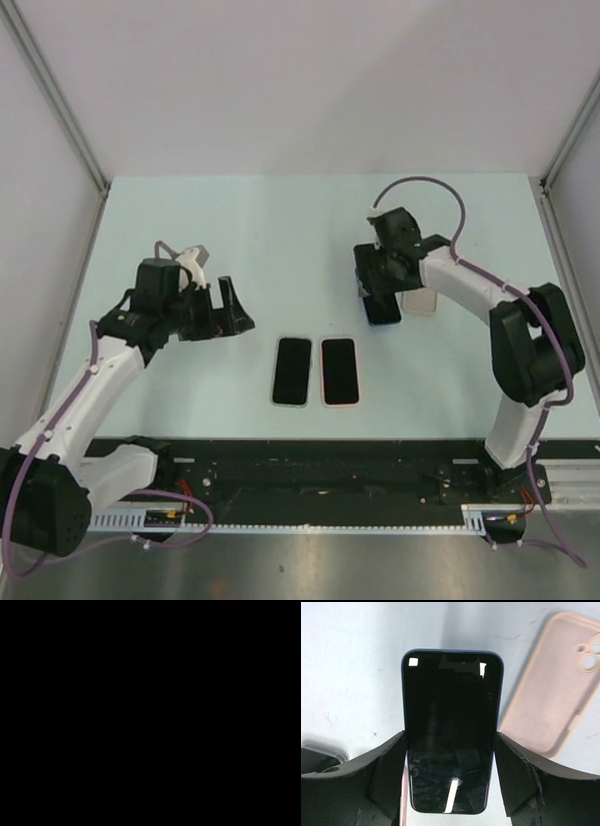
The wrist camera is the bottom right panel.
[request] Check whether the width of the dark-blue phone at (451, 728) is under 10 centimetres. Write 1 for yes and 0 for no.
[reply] 1
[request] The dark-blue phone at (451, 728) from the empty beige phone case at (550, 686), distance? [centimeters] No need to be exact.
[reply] around 14 centimetres
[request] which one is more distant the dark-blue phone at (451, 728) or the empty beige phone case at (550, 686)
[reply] the empty beige phone case
